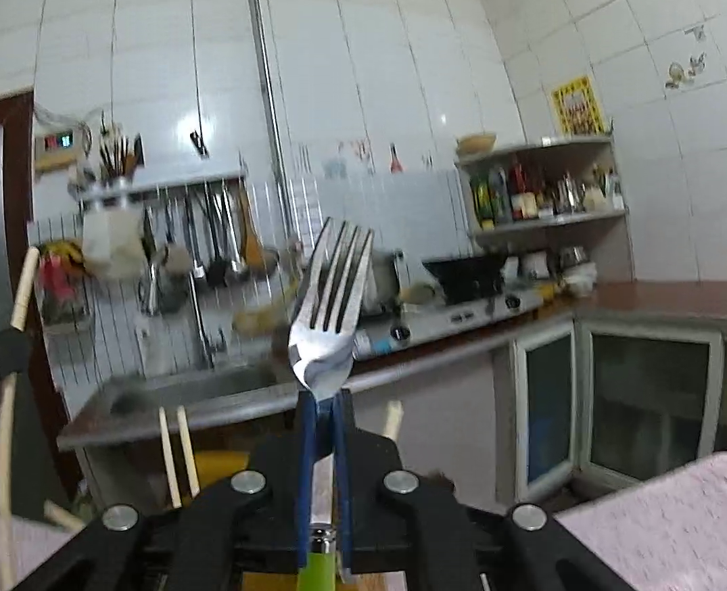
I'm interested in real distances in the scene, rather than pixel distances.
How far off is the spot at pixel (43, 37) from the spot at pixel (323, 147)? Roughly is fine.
4 feet.

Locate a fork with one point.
(331, 295)

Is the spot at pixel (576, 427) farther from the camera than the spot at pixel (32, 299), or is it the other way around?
The spot at pixel (576, 427).

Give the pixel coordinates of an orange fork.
Not in frame.

